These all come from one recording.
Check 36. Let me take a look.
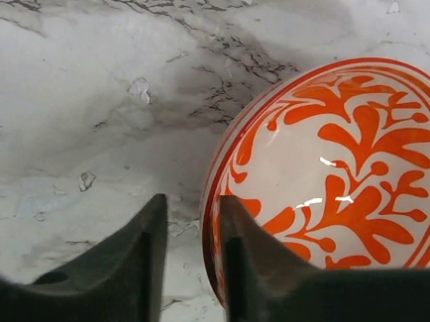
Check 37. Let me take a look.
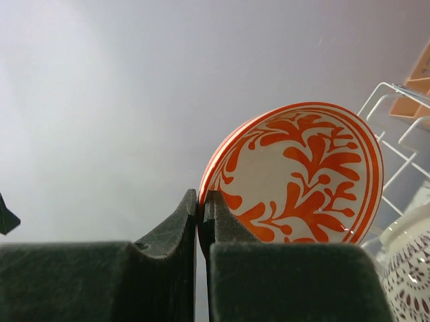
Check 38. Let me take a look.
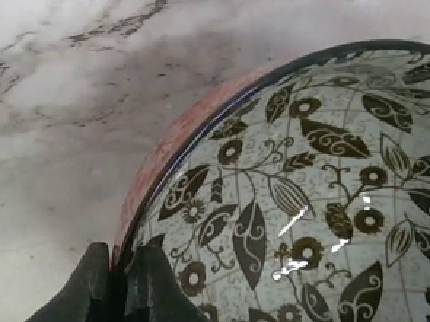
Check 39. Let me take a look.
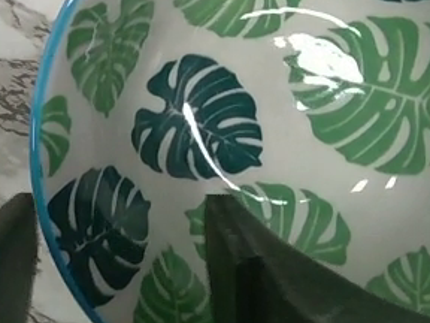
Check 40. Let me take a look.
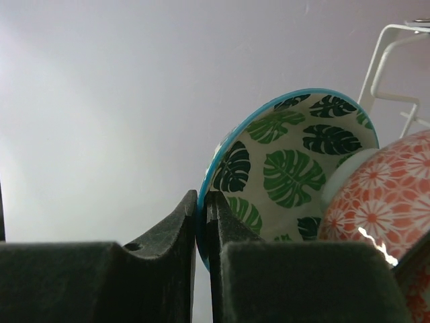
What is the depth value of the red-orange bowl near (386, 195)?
Seen from the camera, the red-orange bowl near (386, 195) lies at a depth of 9.3 cm.
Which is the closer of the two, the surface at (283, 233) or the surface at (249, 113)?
Depth-wise, of the surface at (283, 233) and the surface at (249, 113), the nearer is the surface at (283, 233).
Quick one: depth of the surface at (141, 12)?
Seen from the camera, the surface at (141, 12) lies at a depth of 42.7 cm.
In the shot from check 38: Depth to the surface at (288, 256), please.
From the lens, the surface at (288, 256) is about 18.8 cm away.
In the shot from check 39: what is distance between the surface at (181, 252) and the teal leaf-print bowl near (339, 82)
A straight line from the surface at (181, 252) to the teal leaf-print bowl near (339, 82) would be 6.2 cm long.
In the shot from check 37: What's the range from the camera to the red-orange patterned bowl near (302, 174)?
The scene depth at the red-orange patterned bowl near (302, 174) is 17.0 cm.
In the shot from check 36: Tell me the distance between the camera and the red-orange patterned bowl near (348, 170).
By my estimate, the red-orange patterned bowl near (348, 170) is 18.8 cm from the camera.
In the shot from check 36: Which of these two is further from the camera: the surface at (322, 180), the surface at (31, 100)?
Comparing the surface at (322, 180) with the surface at (31, 100), the object at greater depth is the surface at (322, 180).
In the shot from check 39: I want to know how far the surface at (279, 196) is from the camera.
Looking through the camera, the surface at (279, 196) is about 16.8 cm away.
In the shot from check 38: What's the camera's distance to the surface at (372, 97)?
Seen from the camera, the surface at (372, 97) lies at a depth of 17.3 cm.
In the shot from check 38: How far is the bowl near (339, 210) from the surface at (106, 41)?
In the real scene, the bowl near (339, 210) and the surface at (106, 41) are separated by 9.0 cm, point to point.
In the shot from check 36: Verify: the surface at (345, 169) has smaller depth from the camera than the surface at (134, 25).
No
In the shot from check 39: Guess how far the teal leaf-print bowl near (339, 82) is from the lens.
The distance from the camera to the teal leaf-print bowl near (339, 82) is 16.1 cm.
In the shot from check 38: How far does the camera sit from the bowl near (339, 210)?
The scene depth at the bowl near (339, 210) is 18.9 cm.
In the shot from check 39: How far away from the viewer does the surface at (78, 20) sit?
The surface at (78, 20) is at a depth of 10.9 cm.
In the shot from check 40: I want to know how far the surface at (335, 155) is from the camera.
The surface at (335, 155) appears at a camera distance of 18.6 cm.
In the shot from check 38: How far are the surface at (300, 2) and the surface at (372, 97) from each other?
A string stretched from the surface at (300, 2) to the surface at (372, 97) would measure 3.8 cm.
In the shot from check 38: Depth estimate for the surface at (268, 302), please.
The camera is separated from the surface at (268, 302) by 18.4 cm.
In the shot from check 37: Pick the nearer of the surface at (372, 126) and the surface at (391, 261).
Comparing the surface at (372, 126) and the surface at (391, 261), the smaller distance from the camera belongs to the surface at (391, 261).
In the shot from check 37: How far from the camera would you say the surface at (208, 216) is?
The scene depth at the surface at (208, 216) is 10.2 cm.
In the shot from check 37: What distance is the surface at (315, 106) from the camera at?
From where the picture was taken, the surface at (315, 106) is about 14.7 cm away.
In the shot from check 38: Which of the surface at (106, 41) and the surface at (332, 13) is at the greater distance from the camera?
Comparing how far the surface at (106, 41) and the surface at (332, 13) are from the camera, the farther is the surface at (332, 13).
